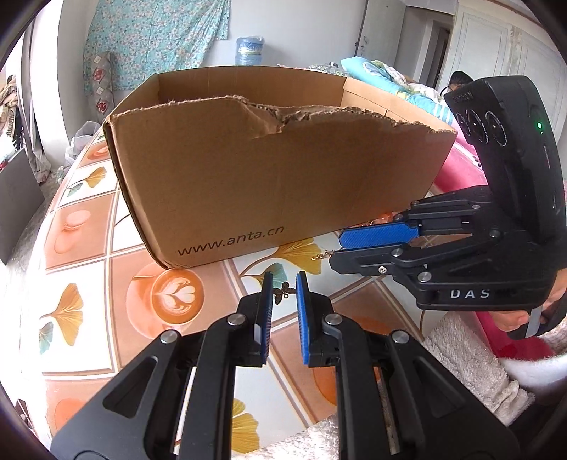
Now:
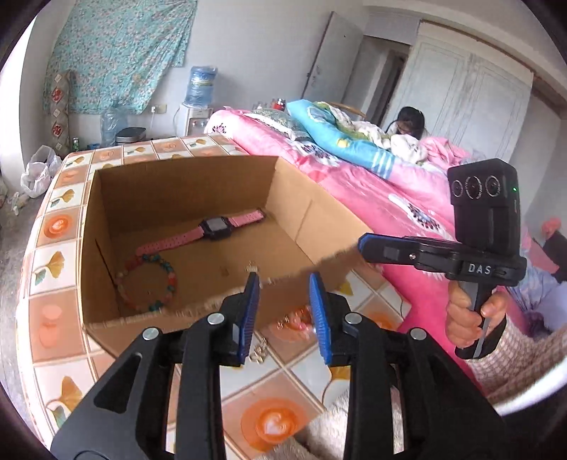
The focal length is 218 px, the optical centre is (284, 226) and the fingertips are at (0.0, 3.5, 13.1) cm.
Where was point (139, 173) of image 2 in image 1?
[199, 78]
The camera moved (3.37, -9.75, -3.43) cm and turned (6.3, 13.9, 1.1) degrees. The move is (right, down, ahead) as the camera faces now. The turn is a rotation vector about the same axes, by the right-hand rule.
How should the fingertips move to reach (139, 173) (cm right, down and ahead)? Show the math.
Same point in image 1: (199, 78)
Lens distortion: too large to triangulate
Depth: about 24.7 cm
Right of the camera: about -20.2 cm
Down from the camera: about -7.4 cm
From the fingertips = (right, down, depth) - fingertips = (-20.2, -7.4, 24.7) - (0.0, 3.5, 13.1) = (-20.2, -10.9, 11.6) cm
If I closed now, would that point be between the fingertips? no
